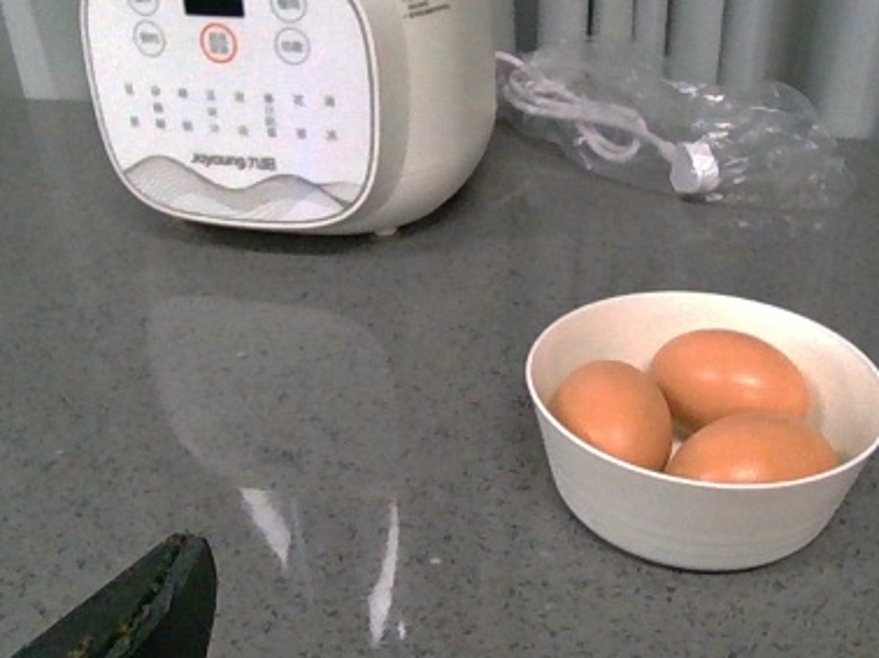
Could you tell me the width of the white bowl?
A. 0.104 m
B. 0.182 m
A
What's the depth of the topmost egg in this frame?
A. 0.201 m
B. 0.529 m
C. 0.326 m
C
